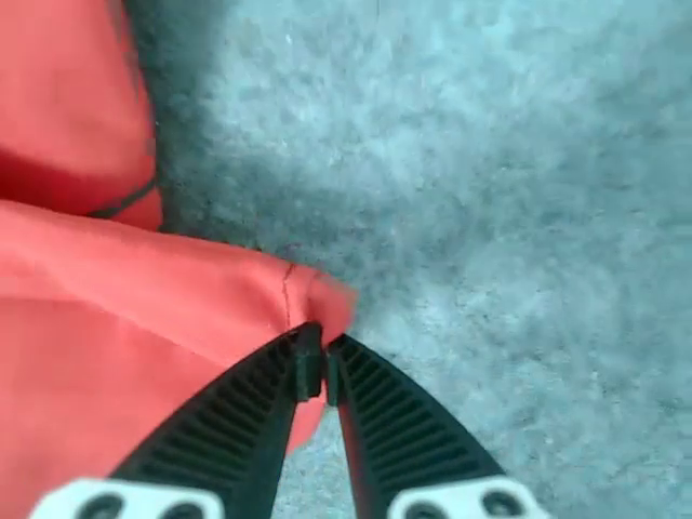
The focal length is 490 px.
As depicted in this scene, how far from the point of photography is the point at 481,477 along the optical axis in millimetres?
82

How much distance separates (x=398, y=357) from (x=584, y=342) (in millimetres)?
63

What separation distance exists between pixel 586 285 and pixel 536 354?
0.097ft

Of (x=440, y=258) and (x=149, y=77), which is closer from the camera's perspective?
(x=149, y=77)

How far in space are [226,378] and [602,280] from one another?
12.0 centimetres

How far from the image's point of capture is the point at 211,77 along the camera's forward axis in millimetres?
133

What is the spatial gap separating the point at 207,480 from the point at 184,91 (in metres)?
0.102

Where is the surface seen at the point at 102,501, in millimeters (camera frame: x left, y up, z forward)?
(37, -35, 70)

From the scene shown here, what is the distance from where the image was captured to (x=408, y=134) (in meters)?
0.138

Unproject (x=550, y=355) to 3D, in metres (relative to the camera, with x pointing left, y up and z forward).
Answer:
(-0.068, -0.033, 0.170)

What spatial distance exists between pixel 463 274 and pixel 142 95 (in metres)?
0.107

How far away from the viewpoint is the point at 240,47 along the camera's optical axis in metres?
0.129

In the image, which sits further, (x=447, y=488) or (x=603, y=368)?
(x=603, y=368)

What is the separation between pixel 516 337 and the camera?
167 mm

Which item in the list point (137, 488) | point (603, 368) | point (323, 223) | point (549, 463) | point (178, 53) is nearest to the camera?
point (137, 488)

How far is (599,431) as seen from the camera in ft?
0.606

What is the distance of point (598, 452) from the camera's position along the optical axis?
0.190 metres

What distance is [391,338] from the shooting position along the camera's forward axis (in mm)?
170

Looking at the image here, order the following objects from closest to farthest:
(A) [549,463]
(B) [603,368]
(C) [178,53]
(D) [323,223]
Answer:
(C) [178,53] → (D) [323,223] → (B) [603,368] → (A) [549,463]

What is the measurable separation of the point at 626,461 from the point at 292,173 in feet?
0.555

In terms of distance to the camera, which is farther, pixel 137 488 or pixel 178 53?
pixel 178 53

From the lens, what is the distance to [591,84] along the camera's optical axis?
0.428 ft

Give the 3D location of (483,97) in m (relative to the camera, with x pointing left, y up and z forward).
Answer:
(-0.035, 0.044, 0.133)
